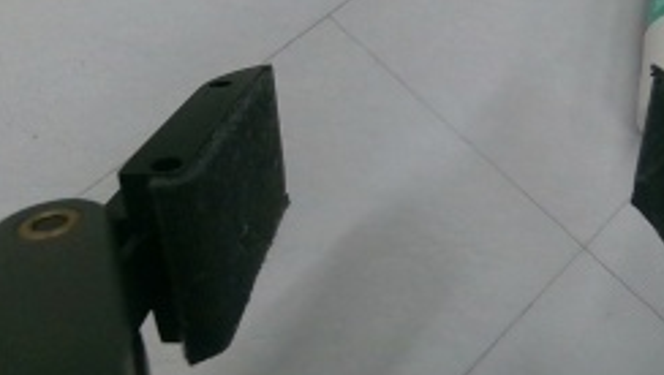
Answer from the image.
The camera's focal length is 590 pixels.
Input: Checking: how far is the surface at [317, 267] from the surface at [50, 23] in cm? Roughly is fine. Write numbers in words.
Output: Ten centimetres
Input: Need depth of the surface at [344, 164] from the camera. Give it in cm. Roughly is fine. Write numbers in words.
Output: Fifteen centimetres
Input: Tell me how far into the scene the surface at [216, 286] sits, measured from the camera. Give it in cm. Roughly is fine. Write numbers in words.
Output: Nine centimetres
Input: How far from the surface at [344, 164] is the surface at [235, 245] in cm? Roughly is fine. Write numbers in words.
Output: Six centimetres
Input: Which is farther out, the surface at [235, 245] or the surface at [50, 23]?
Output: The surface at [50, 23]
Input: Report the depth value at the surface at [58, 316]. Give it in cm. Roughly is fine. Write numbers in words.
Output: Seven centimetres
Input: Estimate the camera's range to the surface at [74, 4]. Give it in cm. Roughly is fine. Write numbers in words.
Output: Eighteen centimetres
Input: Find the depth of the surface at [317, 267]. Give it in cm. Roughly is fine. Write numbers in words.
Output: Fourteen centimetres
